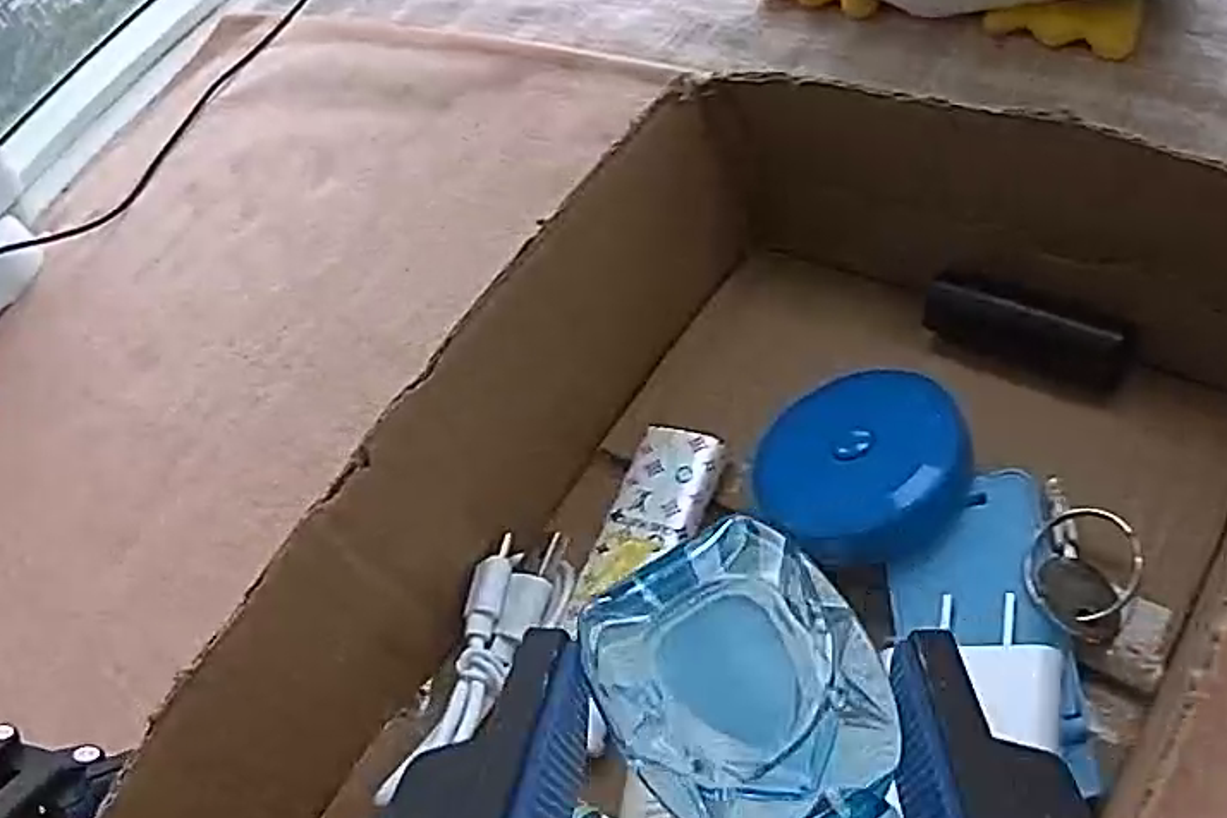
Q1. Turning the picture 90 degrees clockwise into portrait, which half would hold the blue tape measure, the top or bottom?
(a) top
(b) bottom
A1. (b)

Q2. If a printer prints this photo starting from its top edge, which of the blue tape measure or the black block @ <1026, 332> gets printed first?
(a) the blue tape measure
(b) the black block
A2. (b)

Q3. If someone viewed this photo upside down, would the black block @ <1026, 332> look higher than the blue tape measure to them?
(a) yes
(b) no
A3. (b)

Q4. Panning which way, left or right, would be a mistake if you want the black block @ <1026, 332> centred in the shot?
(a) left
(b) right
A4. (a)

